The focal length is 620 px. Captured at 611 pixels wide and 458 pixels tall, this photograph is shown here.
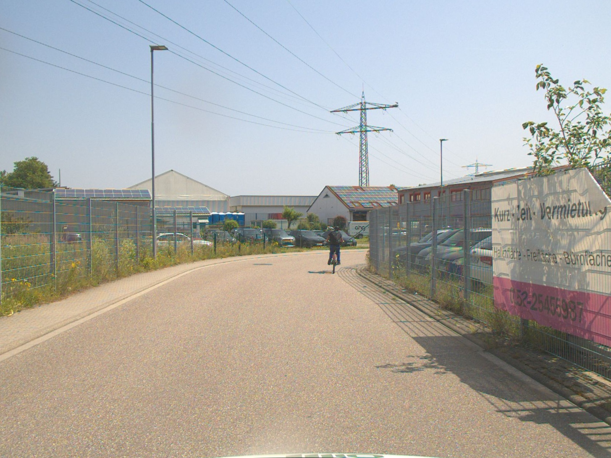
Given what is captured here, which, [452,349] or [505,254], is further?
[505,254]

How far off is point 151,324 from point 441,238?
6.07 m

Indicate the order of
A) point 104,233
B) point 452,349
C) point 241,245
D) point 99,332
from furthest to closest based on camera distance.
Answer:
point 241,245, point 104,233, point 99,332, point 452,349

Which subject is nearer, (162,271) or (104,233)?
(104,233)

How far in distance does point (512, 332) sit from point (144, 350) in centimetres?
483

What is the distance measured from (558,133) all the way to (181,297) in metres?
8.34

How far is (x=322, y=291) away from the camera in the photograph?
14.8 m

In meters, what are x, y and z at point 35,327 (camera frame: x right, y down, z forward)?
(-3.89, 1.35, 8.88)

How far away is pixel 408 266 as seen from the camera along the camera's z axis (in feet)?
51.3

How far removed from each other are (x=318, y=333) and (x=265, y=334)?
0.77 metres

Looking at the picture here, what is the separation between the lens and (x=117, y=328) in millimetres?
9085

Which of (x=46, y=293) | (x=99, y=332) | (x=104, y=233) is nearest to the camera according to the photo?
(x=99, y=332)

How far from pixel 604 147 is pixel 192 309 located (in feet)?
23.6

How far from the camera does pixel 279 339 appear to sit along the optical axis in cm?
837

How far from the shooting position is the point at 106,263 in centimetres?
1621

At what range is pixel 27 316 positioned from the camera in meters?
10.0

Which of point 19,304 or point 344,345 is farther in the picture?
point 19,304

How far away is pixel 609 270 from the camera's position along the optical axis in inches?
239

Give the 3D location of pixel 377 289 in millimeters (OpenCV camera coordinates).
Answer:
(1791, 1445, 15438)

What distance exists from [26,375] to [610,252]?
233 inches

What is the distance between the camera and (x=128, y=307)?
37.8ft

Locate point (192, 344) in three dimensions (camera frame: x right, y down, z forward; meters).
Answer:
(-1.47, 1.44, 8.02)

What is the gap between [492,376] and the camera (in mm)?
6474
